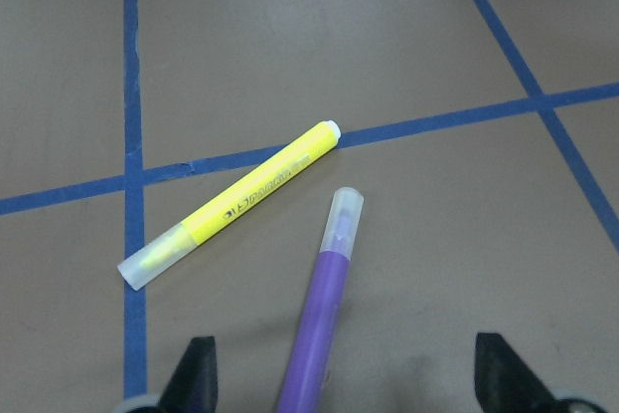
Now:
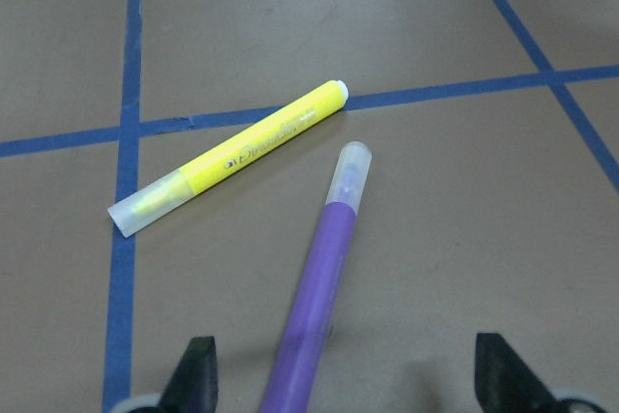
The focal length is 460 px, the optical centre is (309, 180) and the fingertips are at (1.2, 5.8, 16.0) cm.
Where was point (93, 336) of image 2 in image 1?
[112, 387]
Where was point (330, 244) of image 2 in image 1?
[325, 292]
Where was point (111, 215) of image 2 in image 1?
[121, 272]
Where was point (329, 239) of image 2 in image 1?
[324, 287]
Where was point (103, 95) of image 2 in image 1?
[108, 142]
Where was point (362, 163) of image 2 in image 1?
[354, 208]
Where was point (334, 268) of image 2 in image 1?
[329, 316]
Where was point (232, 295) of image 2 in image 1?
[236, 343]
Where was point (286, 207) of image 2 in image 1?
[284, 253]
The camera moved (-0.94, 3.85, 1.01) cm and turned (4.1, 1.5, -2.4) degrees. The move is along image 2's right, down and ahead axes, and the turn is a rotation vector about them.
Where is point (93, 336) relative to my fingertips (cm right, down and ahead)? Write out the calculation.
Same point in image 1: (112, 387)
Lens distortion: small
With the camera's turn undone = (112, 387) rotated by (-4.1, -1.5, 2.4) degrees = (81, 422)
Parallax in y = 422 - 336 = 86 px
Pixels from centre = 422 - 180 = 242 px
Depth = (focal length * move down - pixels from centre * move ahead) / parallax = (460 * 3.85 - 242 * 1.01) / 86 = (1771 - 244.42) / 86 = 1526.58 / 86 = 17.8 cm
Right of the camera = (x - centre x) * depth / focal length = (93 - 309) * 17.8 / 460 = -8.4 cm
Down from the camera = (y - centre y) * depth / focal length = (336 - 180) * 17.8 / 460 = 6.0 cm
From the fingertips = (right, down, depth) - fingertips = (-8.4, 6.0, 17.8) - (1.2, 5.8, 16.0) = (-9.6, 0.2, 1.8) cm
Is that point where the fingertips would close? no
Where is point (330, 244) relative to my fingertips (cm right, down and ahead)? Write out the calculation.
Same point in image 1: (325, 292)
Lens distortion: small
With the camera's turn undone = (325, 292) rotated by (-4.1, -1.5, 2.4) degrees = (308, 328)
Parallax in y = 328 - 244 = 84 px
Pixels from centre = 328 - 180 = 148 px
Depth = (focal length * move down - pixels from centre * move ahead) / parallax = (460 * 3.85 - 148 * 1.01) / 84 = (1771 - 149.48) / 84 = 1621.52 / 84 = 19.3 cm
Right of the camera = (x - centre x) * depth / focal length = (330 - 309) * 19.3 / 460 = 0.9 cm
Down from the camera = (y - centre y) * depth / focal length = (244 - 180) * 19.3 / 460 = 2.7 cm
From the fingertips = (right, down, depth) - fingertips = (0.9, 2.7, 19.3) - (1.2, 5.8, 16.0) = (-0.3, -3.1, 3.3) cm
Is that point where the fingertips would close? no
